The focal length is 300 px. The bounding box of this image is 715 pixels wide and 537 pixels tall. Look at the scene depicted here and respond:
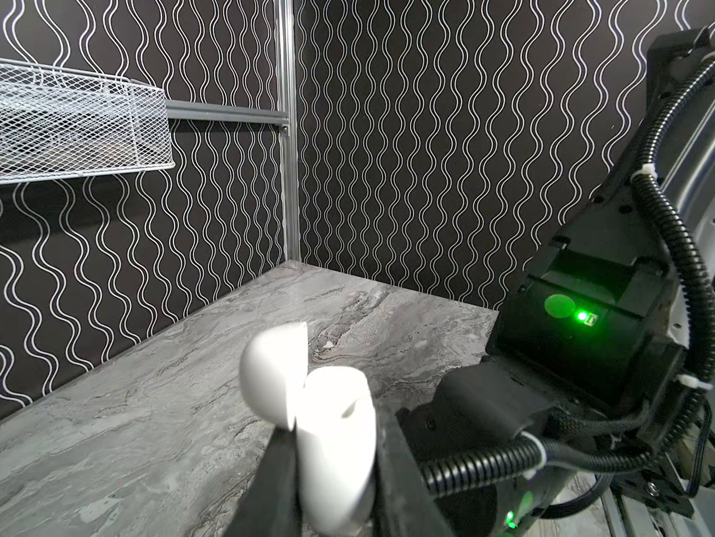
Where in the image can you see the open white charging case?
(326, 419)

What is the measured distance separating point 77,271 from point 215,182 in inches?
12.42

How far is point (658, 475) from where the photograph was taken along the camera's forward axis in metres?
0.381

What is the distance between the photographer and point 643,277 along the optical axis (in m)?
0.181

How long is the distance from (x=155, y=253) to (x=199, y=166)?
0.657 feet

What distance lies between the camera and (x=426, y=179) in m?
0.740

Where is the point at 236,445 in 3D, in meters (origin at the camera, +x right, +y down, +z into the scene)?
(-0.157, 0.212, 0.390)

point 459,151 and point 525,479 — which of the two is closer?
point 525,479

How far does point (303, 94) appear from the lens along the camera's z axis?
817 mm

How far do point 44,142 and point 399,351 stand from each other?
1.873ft

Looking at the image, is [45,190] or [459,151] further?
[459,151]

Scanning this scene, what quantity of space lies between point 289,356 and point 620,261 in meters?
0.210

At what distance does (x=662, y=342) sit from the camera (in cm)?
16.8

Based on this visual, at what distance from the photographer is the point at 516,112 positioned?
613 millimetres

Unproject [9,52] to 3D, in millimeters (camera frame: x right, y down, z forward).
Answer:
(-462, -267, 355)

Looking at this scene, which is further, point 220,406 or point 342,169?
point 342,169

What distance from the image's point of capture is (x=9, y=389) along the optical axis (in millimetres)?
421

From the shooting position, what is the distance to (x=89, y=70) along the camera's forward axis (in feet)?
1.423
